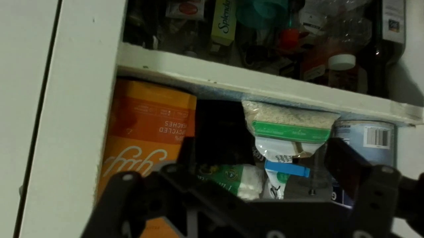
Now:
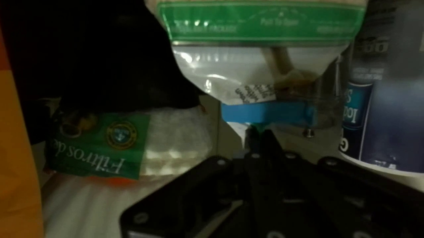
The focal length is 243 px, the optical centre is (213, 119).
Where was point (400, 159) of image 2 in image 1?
hidden
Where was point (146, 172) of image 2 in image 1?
[239, 194]
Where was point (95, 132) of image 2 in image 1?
[219, 172]
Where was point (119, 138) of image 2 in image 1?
[230, 176]
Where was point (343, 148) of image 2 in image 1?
[333, 198]
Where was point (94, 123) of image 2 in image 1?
[218, 168]
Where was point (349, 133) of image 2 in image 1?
[336, 189]
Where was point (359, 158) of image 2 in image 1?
[342, 203]
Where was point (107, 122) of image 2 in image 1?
[225, 168]
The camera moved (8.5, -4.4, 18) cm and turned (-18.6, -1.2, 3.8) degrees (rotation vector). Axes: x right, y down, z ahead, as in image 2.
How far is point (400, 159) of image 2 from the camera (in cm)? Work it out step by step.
Match in image 1: hidden, so can't triangulate
Depth by eye ≈ 19.0 cm
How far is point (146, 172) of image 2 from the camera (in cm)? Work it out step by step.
Match in image 1: (239, 194)
Lens distortion: small
Without the rotation = (239, 194) rotated by (18.6, 1.2, -3.8) degrees = (245, 111)
Shift in x = 245 - 146 = 99 px
Pixels from centre = 245 - 213 = 32 px
Depth = (focal length * move right - pixels from centre * move ahead) / shift = (243 * 8.5 - 32 * 18) / 99 = (2065.5 - 576) / 99 = 1489.5 / 99 = 15.0 cm
